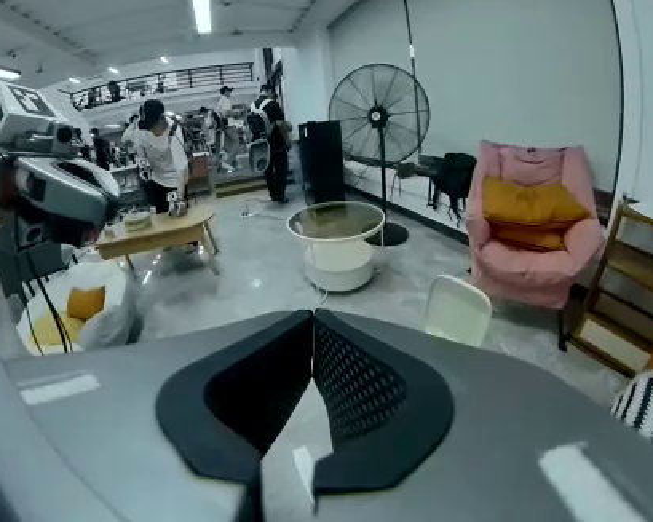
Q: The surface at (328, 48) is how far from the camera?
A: 9.1 feet
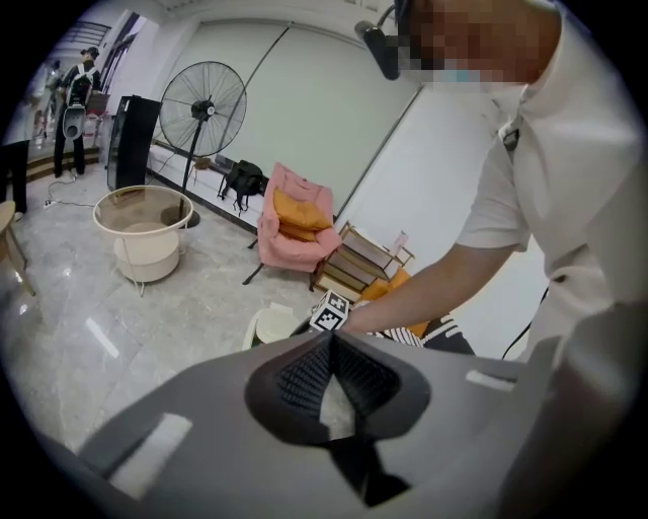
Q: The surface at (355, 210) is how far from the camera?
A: 5.0 feet
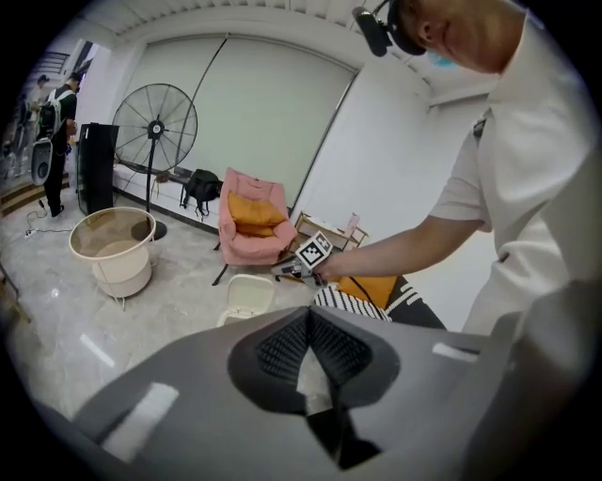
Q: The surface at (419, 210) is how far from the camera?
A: 4.1 feet
